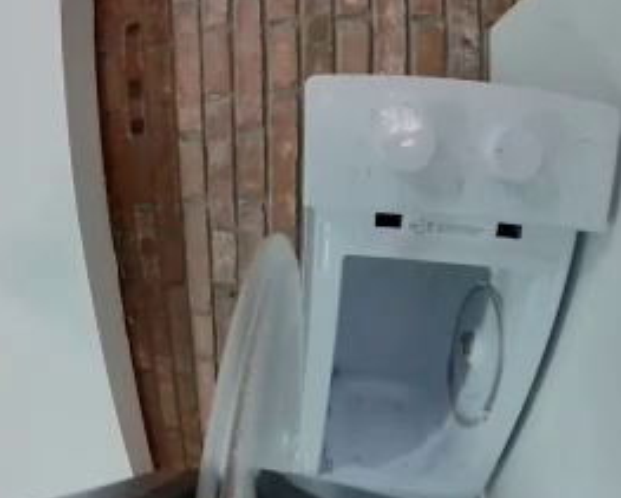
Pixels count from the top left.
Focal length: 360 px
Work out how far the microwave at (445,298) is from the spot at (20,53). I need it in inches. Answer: About 33.2 in.
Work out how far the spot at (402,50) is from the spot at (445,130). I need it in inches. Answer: About 15.7 in.
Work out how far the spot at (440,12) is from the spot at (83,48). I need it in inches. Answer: About 24.0 in.
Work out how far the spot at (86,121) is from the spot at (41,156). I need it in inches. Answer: About 4.2 in.
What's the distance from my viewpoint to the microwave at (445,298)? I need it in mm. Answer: About 557 mm.
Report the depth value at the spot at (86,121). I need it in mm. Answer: About 557 mm.
